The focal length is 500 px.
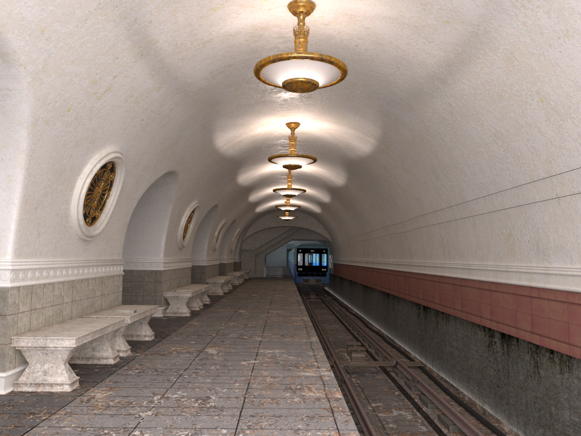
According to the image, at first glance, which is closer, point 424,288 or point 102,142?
point 102,142

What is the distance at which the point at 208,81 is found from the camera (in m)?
6.95

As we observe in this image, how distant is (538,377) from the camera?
241 inches

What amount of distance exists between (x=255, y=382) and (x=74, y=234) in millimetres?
2861

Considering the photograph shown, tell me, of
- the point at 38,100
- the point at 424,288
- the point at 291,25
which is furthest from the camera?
the point at 424,288

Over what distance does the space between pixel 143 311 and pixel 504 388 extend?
17.0ft

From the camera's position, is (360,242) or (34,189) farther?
(360,242)

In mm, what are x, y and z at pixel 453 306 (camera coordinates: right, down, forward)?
(2890, 1569, 8946)

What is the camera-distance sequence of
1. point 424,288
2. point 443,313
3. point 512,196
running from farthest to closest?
point 424,288, point 443,313, point 512,196

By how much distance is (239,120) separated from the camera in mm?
9311

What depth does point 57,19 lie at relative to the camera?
13.0 feet

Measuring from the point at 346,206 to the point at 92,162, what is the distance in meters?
13.0

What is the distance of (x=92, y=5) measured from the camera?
4132 mm

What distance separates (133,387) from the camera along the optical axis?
16.1ft

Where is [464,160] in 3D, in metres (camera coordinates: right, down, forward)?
(2.50, -0.83, 7.25)

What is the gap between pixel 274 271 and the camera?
43793 mm

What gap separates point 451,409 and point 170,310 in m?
6.12

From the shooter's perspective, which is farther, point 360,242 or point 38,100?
point 360,242

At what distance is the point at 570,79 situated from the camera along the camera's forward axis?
4.39 m

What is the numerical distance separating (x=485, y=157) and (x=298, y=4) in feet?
10.3

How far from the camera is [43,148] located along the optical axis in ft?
16.0

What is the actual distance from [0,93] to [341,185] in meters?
12.2

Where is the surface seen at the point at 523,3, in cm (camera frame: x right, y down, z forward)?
(193, -178, 418)
